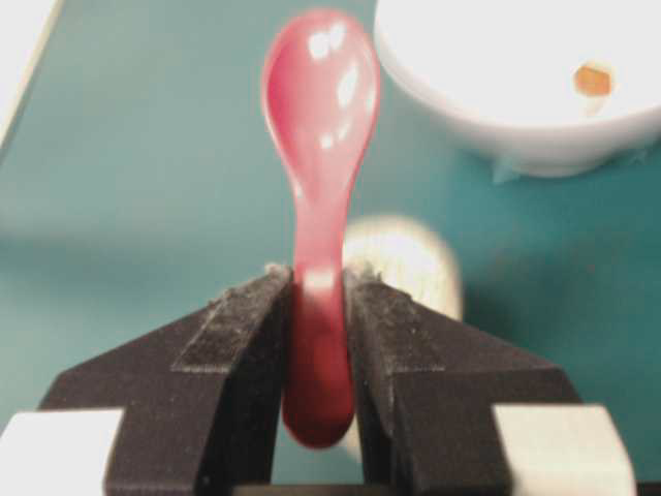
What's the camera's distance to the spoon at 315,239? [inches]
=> 6.5 inches
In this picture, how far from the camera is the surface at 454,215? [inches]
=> 11.9 inches
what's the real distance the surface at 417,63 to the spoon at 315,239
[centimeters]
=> 16.0 centimeters
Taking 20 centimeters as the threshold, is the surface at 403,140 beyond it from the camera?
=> yes
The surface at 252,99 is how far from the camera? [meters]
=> 0.391 meters
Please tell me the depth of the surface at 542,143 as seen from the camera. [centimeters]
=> 24.0 centimeters
